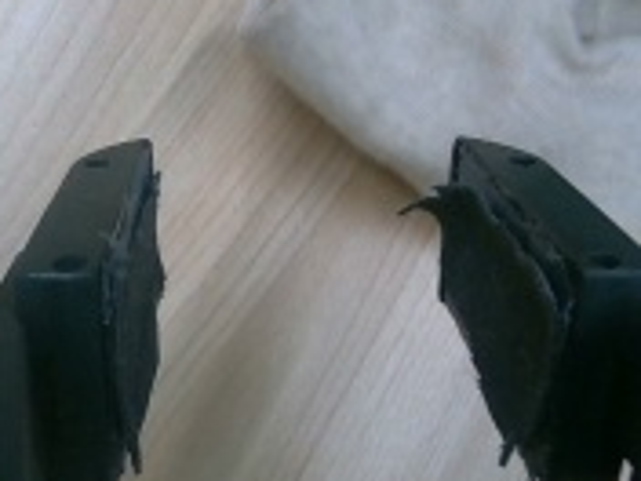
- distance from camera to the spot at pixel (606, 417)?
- Roughly 8.4 centimeters.
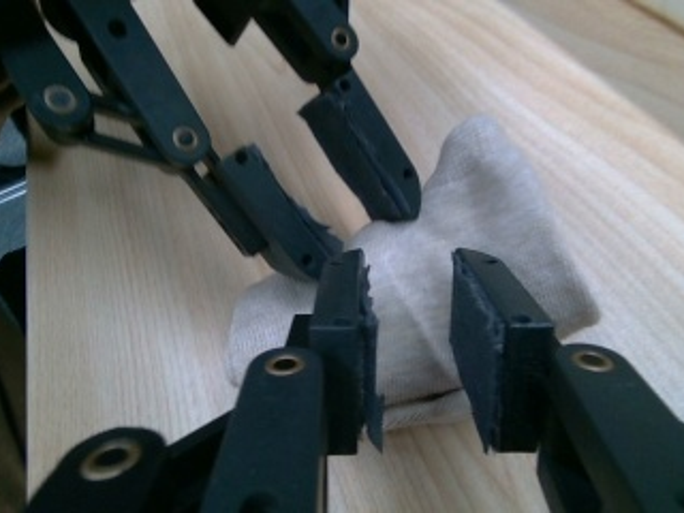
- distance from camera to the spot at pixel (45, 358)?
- Roughly 16.0 centimeters.
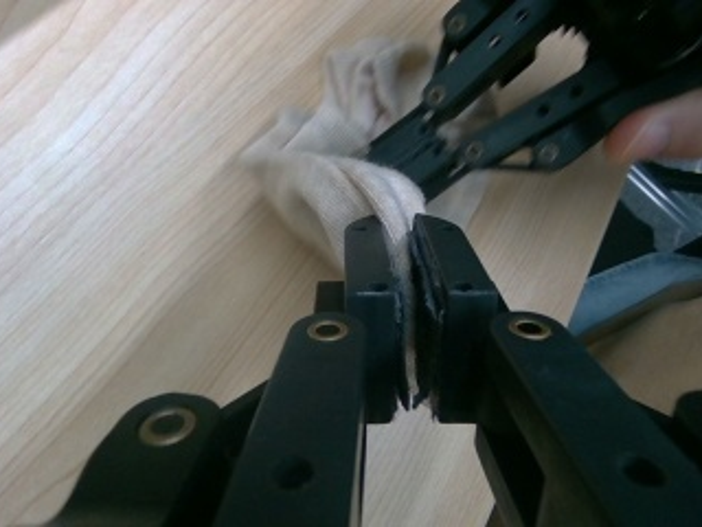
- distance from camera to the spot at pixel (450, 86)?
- Roughly 15.5 centimeters.
